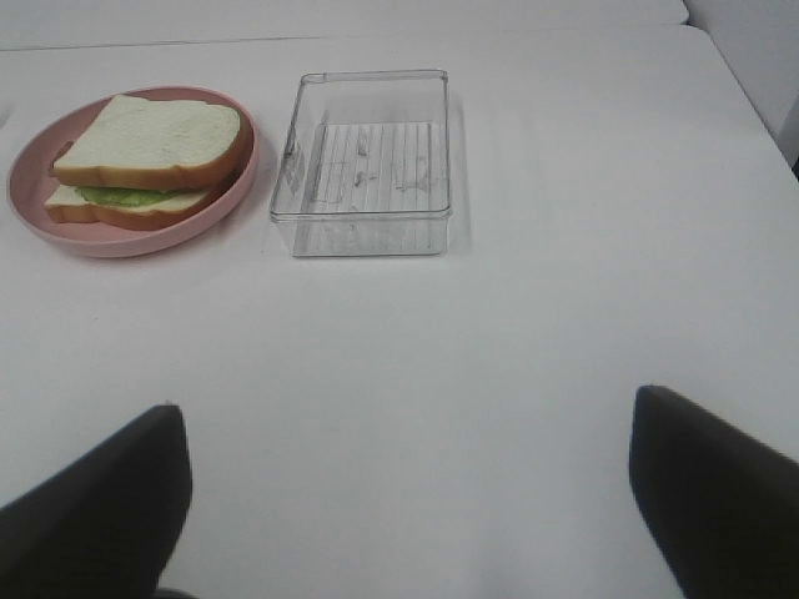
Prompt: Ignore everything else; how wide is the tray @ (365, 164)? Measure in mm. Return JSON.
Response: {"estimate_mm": 147}

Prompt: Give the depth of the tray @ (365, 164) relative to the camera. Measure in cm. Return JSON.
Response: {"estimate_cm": 55.3}

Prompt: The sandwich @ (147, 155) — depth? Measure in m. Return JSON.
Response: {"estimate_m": 0.488}

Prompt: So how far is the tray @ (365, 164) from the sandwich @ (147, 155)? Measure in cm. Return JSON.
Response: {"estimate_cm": 17.7}

